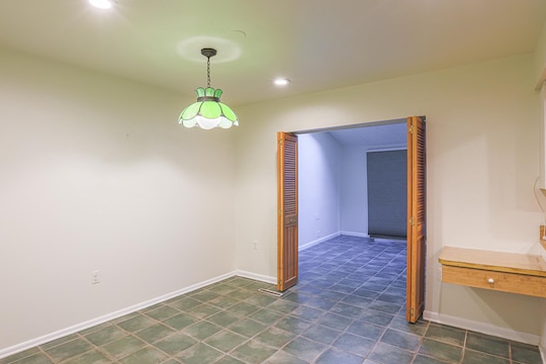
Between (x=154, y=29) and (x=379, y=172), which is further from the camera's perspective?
(x=379, y=172)

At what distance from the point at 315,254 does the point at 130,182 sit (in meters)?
4.09

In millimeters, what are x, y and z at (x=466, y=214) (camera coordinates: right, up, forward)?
(1944, -334, 3339)

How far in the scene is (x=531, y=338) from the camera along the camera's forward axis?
301 cm

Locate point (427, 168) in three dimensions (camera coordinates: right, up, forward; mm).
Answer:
(1648, 144, 3540)

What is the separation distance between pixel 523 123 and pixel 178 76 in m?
3.44

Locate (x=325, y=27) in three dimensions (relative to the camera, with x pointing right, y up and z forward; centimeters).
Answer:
(39, 118, 250)

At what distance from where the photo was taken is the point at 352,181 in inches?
341

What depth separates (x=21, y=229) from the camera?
2734 mm

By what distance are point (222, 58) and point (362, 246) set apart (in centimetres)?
559

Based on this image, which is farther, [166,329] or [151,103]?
[151,103]

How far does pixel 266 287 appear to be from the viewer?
4.46 meters

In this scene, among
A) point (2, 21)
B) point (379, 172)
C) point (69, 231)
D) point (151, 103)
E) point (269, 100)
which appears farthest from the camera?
point (379, 172)

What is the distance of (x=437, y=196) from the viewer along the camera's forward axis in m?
3.49

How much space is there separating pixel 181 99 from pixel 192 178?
106 centimetres

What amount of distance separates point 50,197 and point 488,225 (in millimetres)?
4228

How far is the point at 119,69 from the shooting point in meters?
3.25

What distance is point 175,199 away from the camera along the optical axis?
4120 millimetres

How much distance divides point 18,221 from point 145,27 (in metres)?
2.03

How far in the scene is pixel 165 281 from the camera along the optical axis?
13.0 feet

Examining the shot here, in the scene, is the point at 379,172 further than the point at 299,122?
Yes

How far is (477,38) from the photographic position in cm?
274

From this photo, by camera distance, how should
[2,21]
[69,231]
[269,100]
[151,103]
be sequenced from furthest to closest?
[269,100], [151,103], [69,231], [2,21]
